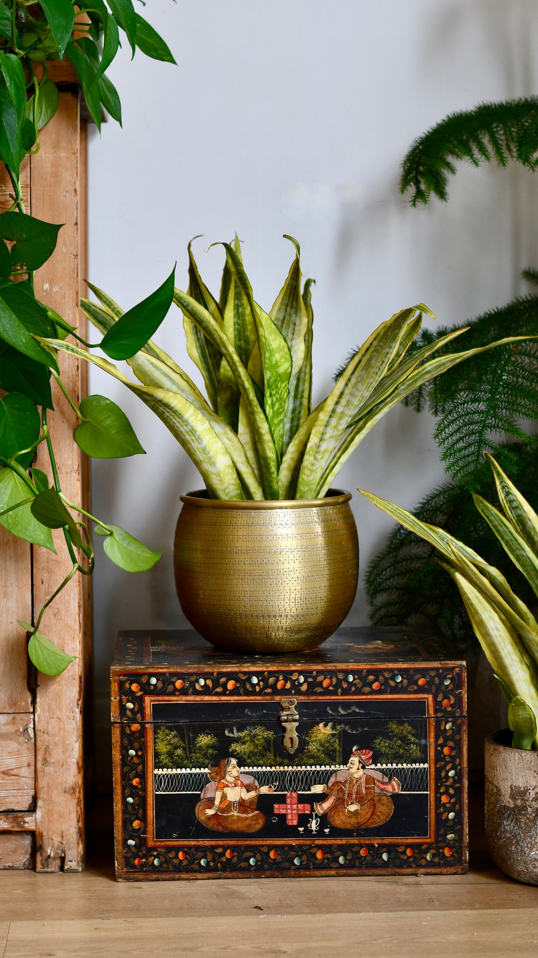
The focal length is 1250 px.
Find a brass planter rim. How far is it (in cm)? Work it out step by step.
Position in the image: (264, 504)
Edge pixels: (182, 500), (349, 500)
Size in pixels = 349 - 182 = 167 px
Actual size ~ 19.4 cm
Depth = focal length * actual size / size in pixels = 1250 * 19.4 / 167 = 145.2 cm
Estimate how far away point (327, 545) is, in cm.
144.1
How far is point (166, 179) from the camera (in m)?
1.656
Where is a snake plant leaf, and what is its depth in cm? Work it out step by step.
Position in the image: (394, 399)
Edge pixels: (316, 490), (530, 337)
Size in pixels = sqrt((530 - 316)**2 + (490 - 337)**2) = 263 px
Actual size ~ 30.4 cm
Depth = focal length * actual size / size in pixels = 1250 * 30.4 / 263 = 144.5 cm
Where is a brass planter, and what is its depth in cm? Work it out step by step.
Position in the image: (266, 570)
Edge pixels: (174, 572), (358, 568)
Size in pixels = sqrt((358 - 174)**2 + (572 - 568)**2) = 184 px
Actual size ~ 21.0 cm
Depth = focal length * actual size / size in pixels = 1250 * 21.0 / 184 = 142.7 cm
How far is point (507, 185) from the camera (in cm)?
168.7
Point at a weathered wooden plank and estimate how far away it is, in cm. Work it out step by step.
Position in the image: (53, 570)
Edge pixels: (53, 869), (65, 93)
Size in pixels = sqrt((65 - 53)**2 + (869 - 93)**2) = 776 px
Actual size ~ 88.8 cm
Depth = focal length * actual size / size in pixels = 1250 * 88.8 / 776 = 143.0 cm
